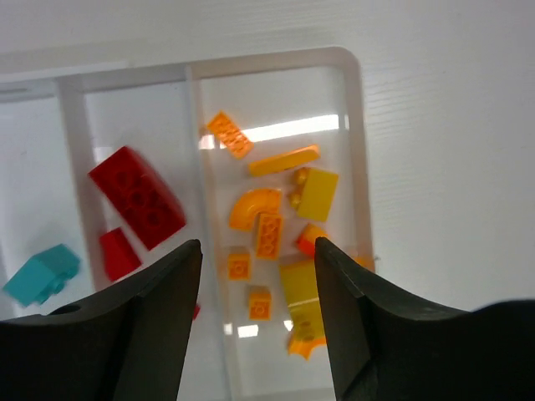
Input: Would pulling the large teal brick at pixel x=43, y=275 toward the orange curved lego at pixel x=264, y=200 mean dragging it to the left in the image?
Output: no
Input: A curtain drawn sideways across the camera's view hides the large teal brick at pixel x=43, y=275 sooner than the orange curved lego at pixel x=264, y=200. Was it drawn from the left or right?
Output: left
